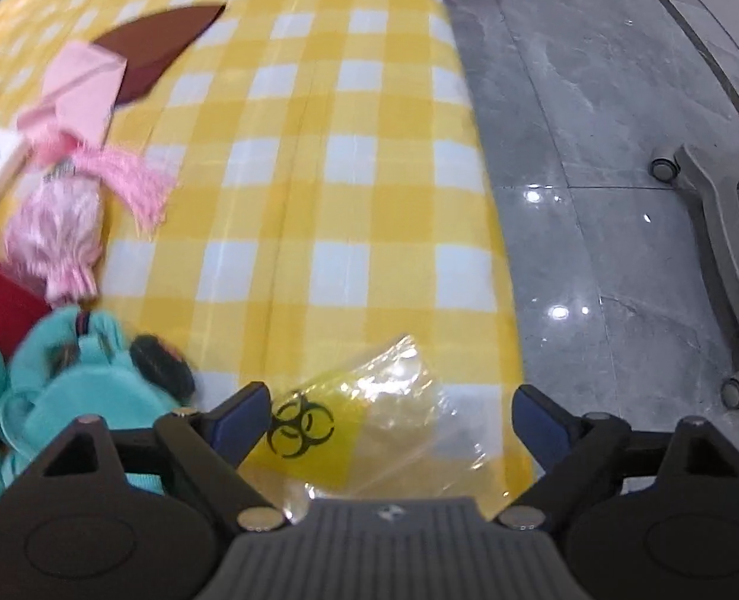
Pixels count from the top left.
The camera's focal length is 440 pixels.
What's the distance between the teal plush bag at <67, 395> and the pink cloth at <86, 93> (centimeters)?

22cm

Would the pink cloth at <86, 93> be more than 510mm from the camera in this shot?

no

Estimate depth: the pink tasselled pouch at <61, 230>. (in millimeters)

177mm

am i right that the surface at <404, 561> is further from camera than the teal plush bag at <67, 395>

no

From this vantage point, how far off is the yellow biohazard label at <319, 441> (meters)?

0.16m

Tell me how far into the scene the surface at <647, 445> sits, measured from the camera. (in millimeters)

76mm

